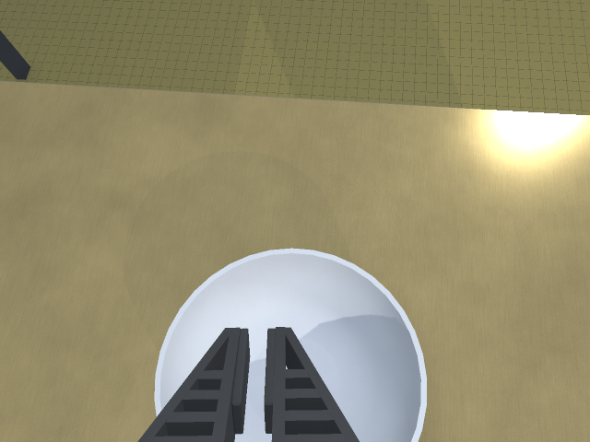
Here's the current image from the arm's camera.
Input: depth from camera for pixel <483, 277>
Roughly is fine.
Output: 32 cm
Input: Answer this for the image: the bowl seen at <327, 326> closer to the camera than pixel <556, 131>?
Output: yes
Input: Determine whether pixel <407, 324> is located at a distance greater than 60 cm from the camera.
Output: no
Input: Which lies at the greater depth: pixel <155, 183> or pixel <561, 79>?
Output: pixel <561, 79>
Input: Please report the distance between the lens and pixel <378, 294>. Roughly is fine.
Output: 28 cm
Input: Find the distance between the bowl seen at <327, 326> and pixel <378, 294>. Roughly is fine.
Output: 5 cm
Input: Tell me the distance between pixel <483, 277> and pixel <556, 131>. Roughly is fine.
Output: 13 cm
